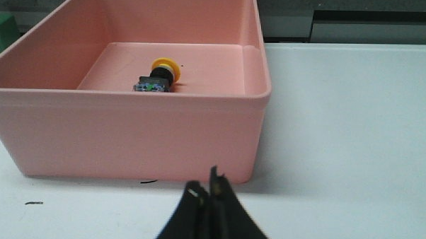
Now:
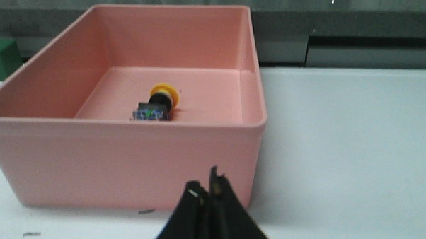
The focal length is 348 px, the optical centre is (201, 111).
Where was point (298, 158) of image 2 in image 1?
[301, 131]
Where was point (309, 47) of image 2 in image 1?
[314, 21]
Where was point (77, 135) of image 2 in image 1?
[77, 103]
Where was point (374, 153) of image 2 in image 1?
[379, 127]
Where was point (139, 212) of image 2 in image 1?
[140, 182]
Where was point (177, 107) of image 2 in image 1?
[178, 81]
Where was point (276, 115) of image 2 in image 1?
[279, 90]
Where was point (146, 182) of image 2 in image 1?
[148, 153]
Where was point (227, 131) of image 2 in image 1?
[231, 99]
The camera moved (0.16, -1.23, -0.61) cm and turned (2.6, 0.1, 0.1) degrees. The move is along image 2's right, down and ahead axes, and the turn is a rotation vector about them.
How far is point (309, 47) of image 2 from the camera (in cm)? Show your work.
In image 1: (314, 21)
Lens distortion: small
Without the rotation = (314, 21) rotated by (-2.6, -0.1, -0.1) degrees = (312, 38)
Parallax in y = 38 - 47 = -9 px, too small to triangulate
Depth by eye ≈ 57.2 cm
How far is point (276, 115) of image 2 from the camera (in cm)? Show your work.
In image 1: (279, 90)
Lens distortion: small
Without the rotation = (279, 90) rotated by (-2.6, -0.1, -0.1) degrees = (278, 106)
Parallax in y = 106 - 115 = -9 px, too small to triangulate
Depth by eye ≈ 46.1 cm
